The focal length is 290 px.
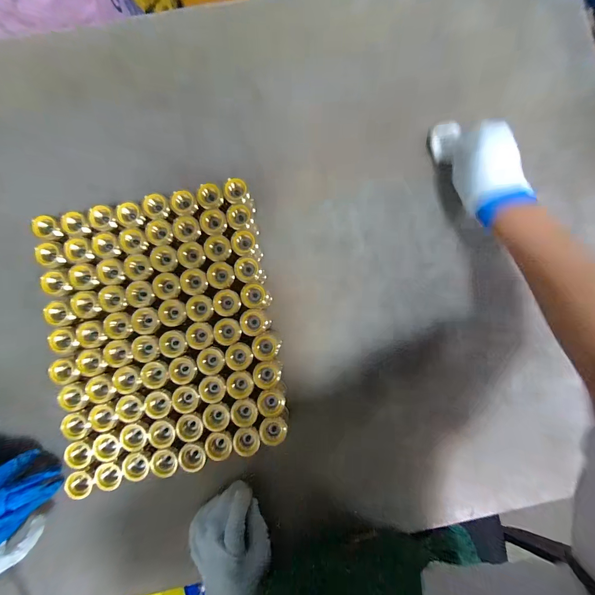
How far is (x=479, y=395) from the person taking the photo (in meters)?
0.398

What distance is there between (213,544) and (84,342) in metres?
0.276

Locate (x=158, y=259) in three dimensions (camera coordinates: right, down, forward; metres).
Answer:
(-0.167, -0.046, 0.343)

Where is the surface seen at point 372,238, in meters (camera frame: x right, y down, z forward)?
(0.101, -0.080, 0.389)

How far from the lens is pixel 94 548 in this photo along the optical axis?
413 millimetres

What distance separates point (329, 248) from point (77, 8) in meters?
0.519

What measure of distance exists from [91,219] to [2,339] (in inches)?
9.56

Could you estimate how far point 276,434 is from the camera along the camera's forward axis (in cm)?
33.5

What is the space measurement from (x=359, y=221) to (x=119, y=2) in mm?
584

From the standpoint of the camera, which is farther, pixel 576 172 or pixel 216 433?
pixel 576 172

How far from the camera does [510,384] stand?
0.393m

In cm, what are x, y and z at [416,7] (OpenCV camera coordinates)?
(16.8, -40.7, 40.2)

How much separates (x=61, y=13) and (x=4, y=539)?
0.676 m

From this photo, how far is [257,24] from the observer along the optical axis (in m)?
0.364

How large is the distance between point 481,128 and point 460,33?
0.145 m

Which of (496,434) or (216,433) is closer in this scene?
(216,433)

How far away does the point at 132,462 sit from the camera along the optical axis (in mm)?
329

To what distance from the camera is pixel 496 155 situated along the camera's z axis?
14.28 inches

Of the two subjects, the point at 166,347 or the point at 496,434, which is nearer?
the point at 166,347

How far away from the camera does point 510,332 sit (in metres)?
0.384

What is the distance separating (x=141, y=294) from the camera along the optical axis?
0.343 meters
